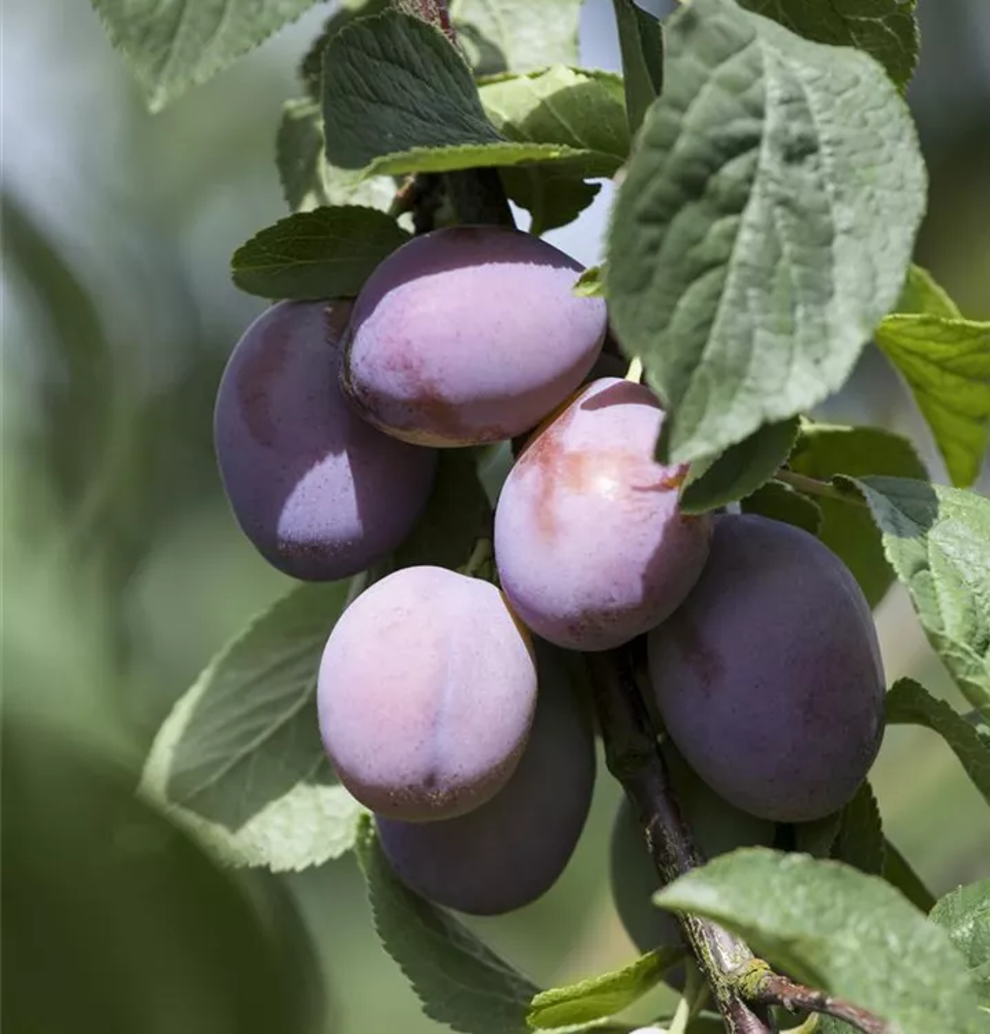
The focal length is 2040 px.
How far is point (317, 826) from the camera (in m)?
0.376
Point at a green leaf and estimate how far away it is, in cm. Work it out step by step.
Location: (258, 745)
Edges: (241, 863), (286, 596)
Span in pixels = √((286 - 241)² + (863 - 596)²) = 271 px
Physical span ≈ 5.1 cm
Depth = focal length × physical span / span in pixels = 2040 × 5.1 / 271 = 38.4 cm
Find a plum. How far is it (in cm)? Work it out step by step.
Location: (772, 672)
Edges: (750, 514), (794, 820)
Span in pixels = √((794 - 750)² + (820 - 514)²) = 309 px
Physical span ≈ 4.6 cm
Depth = focal length × physical span / span in pixels = 2040 × 4.6 / 309 = 30.4 cm
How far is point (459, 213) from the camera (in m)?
0.324
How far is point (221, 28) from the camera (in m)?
0.285
